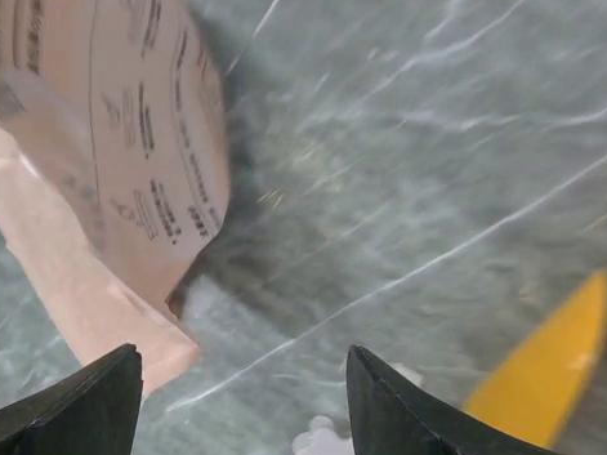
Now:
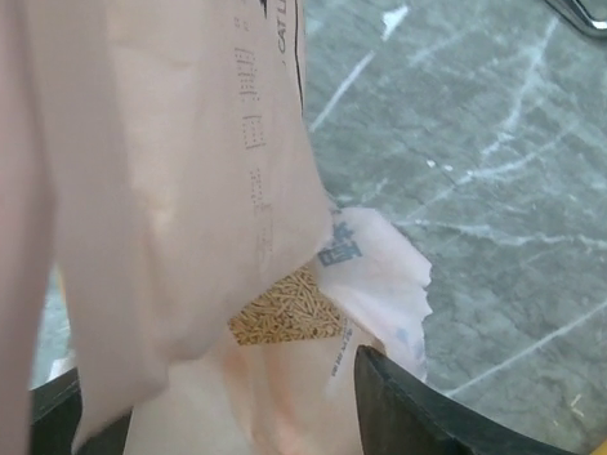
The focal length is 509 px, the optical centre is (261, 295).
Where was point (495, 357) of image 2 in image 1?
[440, 246]
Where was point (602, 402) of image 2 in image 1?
[559, 290]
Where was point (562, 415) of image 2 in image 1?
[513, 304]
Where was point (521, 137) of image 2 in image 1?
[468, 14]
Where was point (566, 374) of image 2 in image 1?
[519, 261]
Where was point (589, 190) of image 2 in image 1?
[546, 63]
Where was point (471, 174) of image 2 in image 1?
[413, 60]
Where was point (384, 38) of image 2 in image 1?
out of view
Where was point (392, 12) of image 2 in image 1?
out of view
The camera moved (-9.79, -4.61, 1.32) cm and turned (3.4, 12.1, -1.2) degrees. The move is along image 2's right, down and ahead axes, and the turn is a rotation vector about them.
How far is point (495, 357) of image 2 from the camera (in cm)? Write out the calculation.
Same point in image 1: (440, 246)
Lens distortion: small
Corrected for the turn = (440, 246) rotated by (-3.4, -12.1, 1.2) degrees = (326, 281)
Parallax in x = 326 - 495 = -169 px
Pixels from centre = 326 - 261 = 65 px
Depth = (focal length * move right - pixels from centre * move ahead) / parallax = (509 * (-9.79) - 65 * 1.32) / (-169) = (-4983.11 - 85.8) / (-169) = -5068.91 / (-169) = 30.0 cm
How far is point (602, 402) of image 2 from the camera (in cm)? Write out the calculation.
Same point in image 1: (559, 290)
Lens distortion: small
Corrected for the turn = (559, 290) rotated by (-3.4, -12.1, 1.2) degrees = (429, 324)
Parallax in x = 429 - 602 = -173 px
Pixels from centre = 429 - 261 = 168 px
Depth = (focal length * move right - pixels from centre * move ahead) / parallax = (509 * (-9.79) - 168 * 1.32) / (-173) = (-4983.11 - 221.76) / (-173) = -5204.87 / (-173) = 30.1 cm
